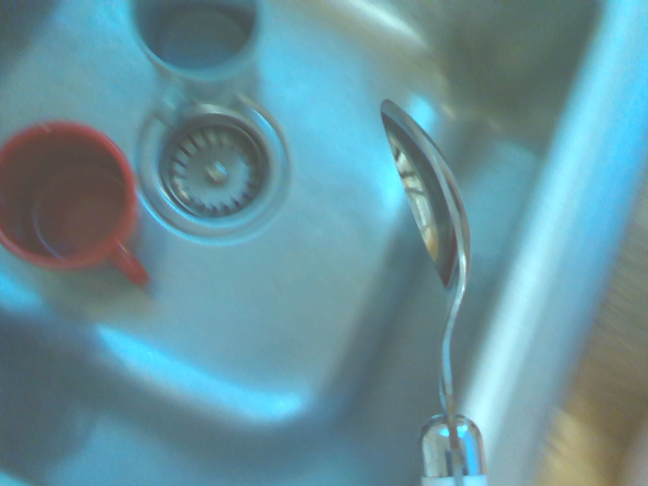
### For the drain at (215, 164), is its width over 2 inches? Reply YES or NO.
YES

